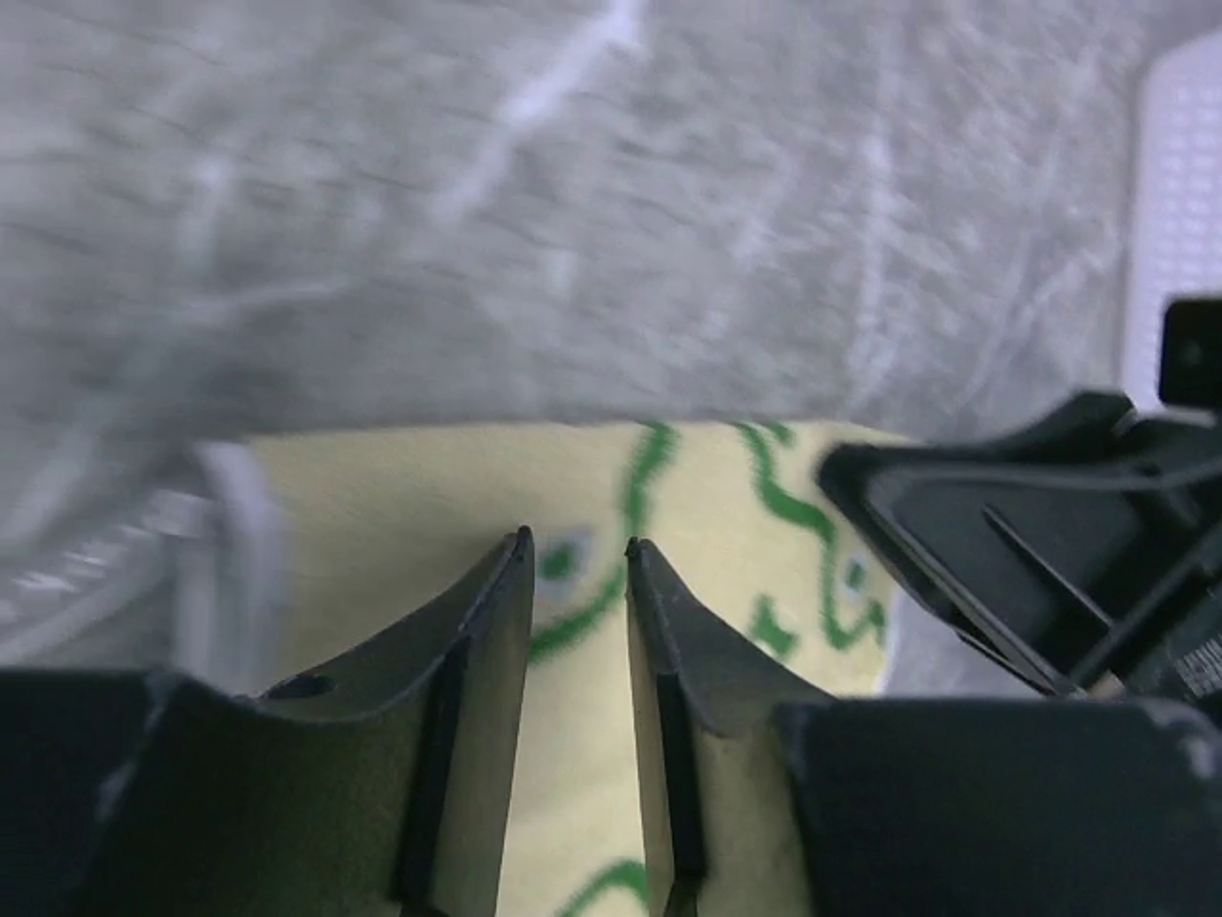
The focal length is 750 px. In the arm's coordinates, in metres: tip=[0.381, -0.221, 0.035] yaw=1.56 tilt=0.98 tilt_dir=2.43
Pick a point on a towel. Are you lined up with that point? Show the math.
Towel: pixel (392, 511)
Going straight down, the gripper lands at: (510, 527)
Gap right in the image ≈ -0.027 m
Gap up in the image ≈ 0.008 m
Image right, in the arm's axes = (cos(yaw), sin(yaw)) = (cos(1.56), sin(1.56)) = (0.011, 1.000)
Image up, in the arm's axes = (-sin(yaw), cos(yaw)) = (-1.000, 0.011)
Move = gap right × image right + gap up × image up = -0.027 × (0.011, 1.000) + 0.008 × (-1.000, 0.011) = (-0.008, -0.027) m
Target = tip + move = (0.381, -0.221) + (-0.008, -0.027) = (0.373, -0.248) m
Distance to move = √((-0.008)² + (-0.027)²) = 0.028 m
Lined up (within 0.02 m)? 0.028 ≥ 0.02, so no
